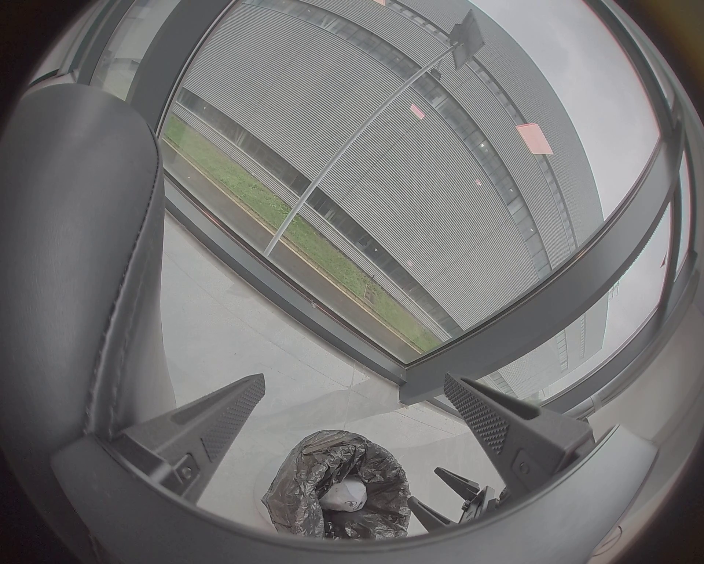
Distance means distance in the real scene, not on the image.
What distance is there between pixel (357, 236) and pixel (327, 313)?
It's about 30.0 centimeters.

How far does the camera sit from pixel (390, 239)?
53.0 centimeters.

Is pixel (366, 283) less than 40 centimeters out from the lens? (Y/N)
N

